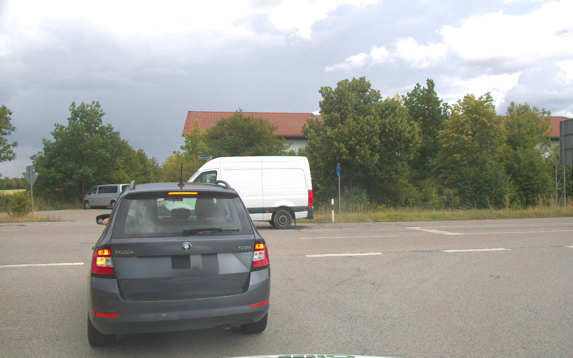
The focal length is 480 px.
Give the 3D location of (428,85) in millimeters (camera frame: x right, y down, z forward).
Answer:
(11427, -7191, 40034)

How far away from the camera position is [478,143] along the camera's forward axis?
3082cm

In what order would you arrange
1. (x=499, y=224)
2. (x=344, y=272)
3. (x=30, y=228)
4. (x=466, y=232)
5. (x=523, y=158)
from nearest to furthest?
1. (x=344, y=272)
2. (x=466, y=232)
3. (x=499, y=224)
4. (x=30, y=228)
5. (x=523, y=158)

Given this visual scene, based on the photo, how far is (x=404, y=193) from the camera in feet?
112

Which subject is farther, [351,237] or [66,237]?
[66,237]

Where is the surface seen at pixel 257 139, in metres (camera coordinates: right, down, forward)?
(-2.51, -2.58, 35.98)

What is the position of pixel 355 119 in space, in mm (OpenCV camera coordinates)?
(4091, -3467, 30777)

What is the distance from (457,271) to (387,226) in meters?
10.6

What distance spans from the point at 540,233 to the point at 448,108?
2027 centimetres

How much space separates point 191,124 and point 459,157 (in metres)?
27.0

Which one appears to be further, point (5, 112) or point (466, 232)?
point (5, 112)

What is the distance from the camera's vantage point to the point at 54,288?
697 cm

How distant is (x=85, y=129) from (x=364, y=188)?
24669 millimetres

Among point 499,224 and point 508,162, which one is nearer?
point 499,224

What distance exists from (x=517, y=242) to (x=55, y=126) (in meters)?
42.2

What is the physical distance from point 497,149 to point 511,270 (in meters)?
29.0

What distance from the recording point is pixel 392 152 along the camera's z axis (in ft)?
100.0

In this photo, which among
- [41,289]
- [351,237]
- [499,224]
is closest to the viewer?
[41,289]

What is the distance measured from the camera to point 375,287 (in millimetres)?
6925

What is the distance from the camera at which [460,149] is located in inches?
1290

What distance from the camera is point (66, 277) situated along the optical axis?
7.81m

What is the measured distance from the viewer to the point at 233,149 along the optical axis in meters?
36.7

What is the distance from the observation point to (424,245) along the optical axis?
1154 centimetres
